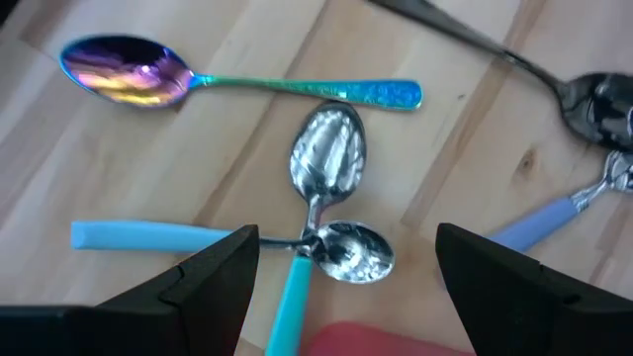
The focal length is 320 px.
fingers-to-blue handle @ column 284, row 339 vertical offset, gripper frame (inches; count down as positive): +2.9
jaw tips to the iridescent spoon @ column 124, row 67 forward along the gripper's axis (inches): 2.5
three-part TCP move to the black spoon @ column 594, row 97 (inches; count right and down and forward as positive): (+5.5, -1.5, +3.2)
fingertip-to-blue handle @ column 284, row 339 lateral offset (inches; positive means right): -1.1
the blue handle @ column 284, row 339 approach-axis distance ahead of gripper (inches): 1.0
Cam-frame end effector up/down to face the iridescent spoon @ column 124, row 67: up
the iridescent spoon @ column 124, row 67 lateral side relative to the gripper: left
